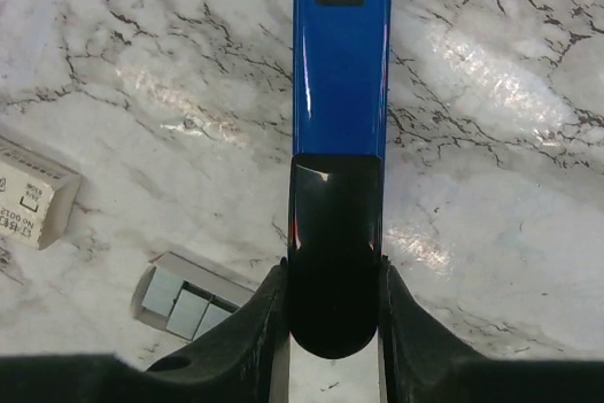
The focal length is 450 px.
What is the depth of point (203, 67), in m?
0.17
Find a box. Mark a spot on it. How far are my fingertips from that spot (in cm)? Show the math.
Where the fingertips would meet: pixel (338, 274), depth ≈ 14.9 cm
Box: pixel (30, 190), depth ≈ 16.7 cm
Ahead = object depth − fingertip depth = 16.7 − 14.9 = 1.8 cm
Right of the fingertips ≈ -11.6 cm
Down from the fingertips ≈ -2.9 cm
Distance = √(ahead² + right² + down²) = √(1.8² + (-11.6)² + (-2.9)²) = 12.1 cm
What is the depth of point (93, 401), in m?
0.04
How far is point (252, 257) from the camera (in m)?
0.20
